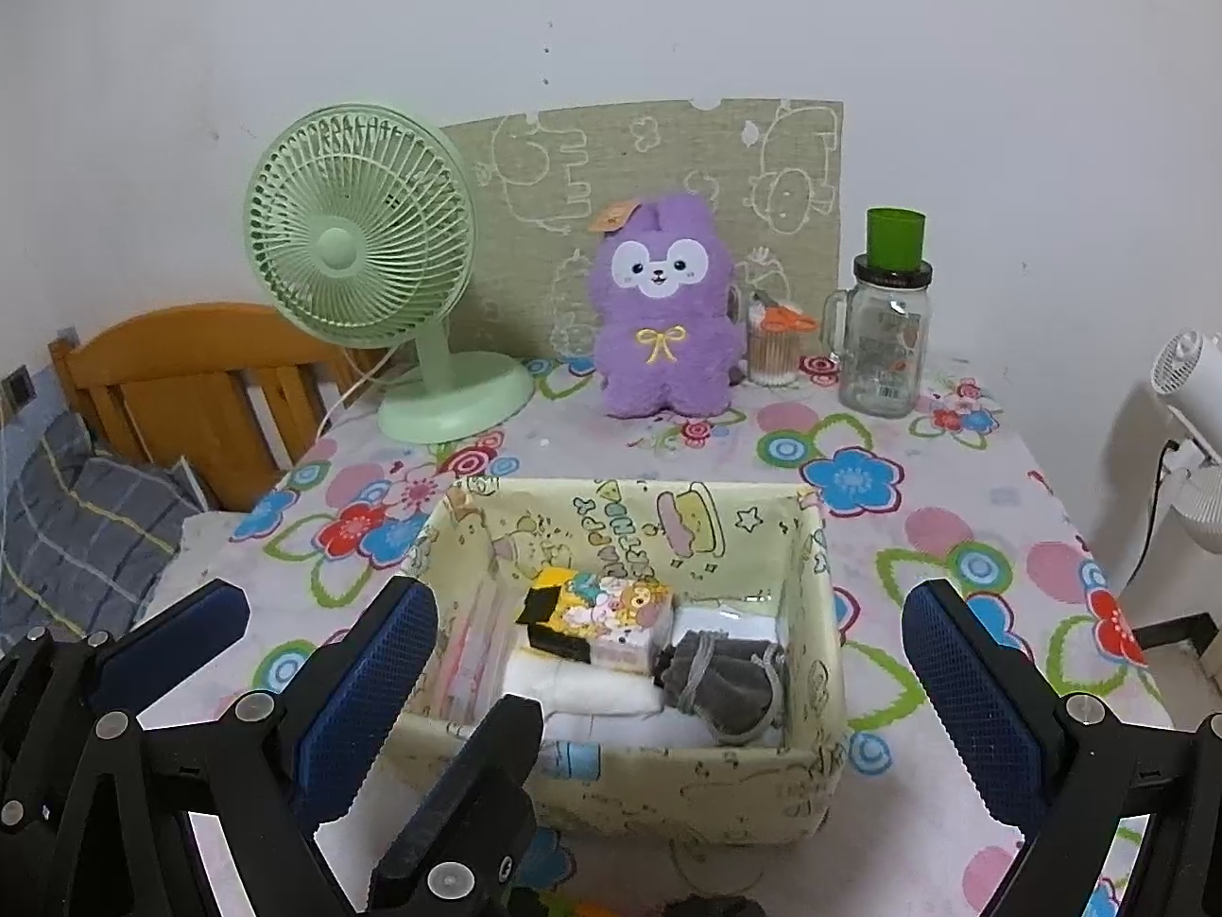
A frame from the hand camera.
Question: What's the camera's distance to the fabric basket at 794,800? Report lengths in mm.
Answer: Maybe 175 millimeters.

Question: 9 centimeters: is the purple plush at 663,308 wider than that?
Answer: yes

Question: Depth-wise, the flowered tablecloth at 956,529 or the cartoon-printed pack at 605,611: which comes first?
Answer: The cartoon-printed pack is nearer.

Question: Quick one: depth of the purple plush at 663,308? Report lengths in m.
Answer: The purple plush at 663,308 sits about 0.518 meters away.

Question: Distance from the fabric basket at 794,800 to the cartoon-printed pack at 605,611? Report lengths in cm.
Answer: Looks like 13.9 centimeters.

